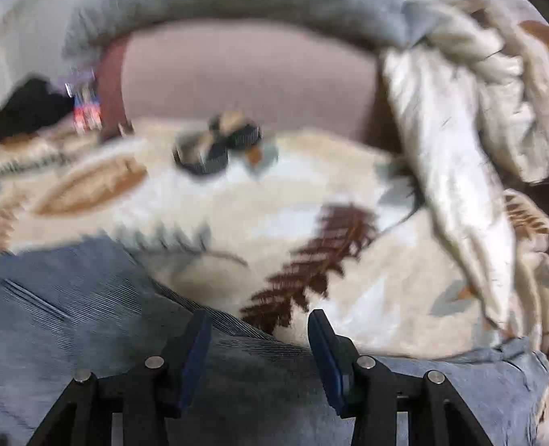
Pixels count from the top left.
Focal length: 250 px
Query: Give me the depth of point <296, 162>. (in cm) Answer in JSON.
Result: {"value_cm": 28.1}
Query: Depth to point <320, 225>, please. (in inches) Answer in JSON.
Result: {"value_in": 8.8}
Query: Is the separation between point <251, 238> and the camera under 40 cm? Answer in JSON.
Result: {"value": true}
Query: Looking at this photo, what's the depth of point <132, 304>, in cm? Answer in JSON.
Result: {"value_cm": 13.0}
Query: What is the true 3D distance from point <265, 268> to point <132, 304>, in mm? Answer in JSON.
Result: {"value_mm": 103}
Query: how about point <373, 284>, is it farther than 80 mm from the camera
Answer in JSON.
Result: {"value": true}
